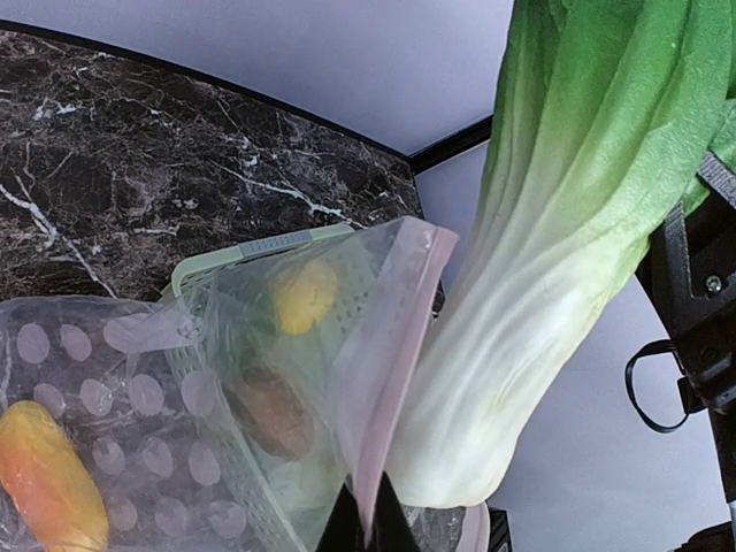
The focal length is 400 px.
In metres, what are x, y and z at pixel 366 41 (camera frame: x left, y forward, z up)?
(-0.010, 0.448, 0.304)

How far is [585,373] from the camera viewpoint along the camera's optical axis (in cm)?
57.2

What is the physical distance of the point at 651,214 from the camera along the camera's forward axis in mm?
92

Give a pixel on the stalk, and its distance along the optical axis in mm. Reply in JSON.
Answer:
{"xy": [518, 345], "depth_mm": 107}

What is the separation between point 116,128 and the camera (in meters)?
0.310

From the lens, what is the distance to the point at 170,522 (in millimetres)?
224

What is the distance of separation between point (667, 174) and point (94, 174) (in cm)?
38.0

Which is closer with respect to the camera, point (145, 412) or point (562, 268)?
point (562, 268)

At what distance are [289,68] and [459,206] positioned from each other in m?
0.421

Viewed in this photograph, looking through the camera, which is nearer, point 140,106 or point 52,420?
point 52,420

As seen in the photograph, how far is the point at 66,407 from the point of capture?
209 millimetres

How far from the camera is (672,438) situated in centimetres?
45.9

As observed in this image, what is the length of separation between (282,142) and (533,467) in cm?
68.1

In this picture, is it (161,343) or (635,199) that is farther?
(161,343)

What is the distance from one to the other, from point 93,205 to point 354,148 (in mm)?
415

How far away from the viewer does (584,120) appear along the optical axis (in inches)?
3.55

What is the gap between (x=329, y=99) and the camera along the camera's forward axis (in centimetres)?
55.2

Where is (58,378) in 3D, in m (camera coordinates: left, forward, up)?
(0.209, 0.214, -0.071)
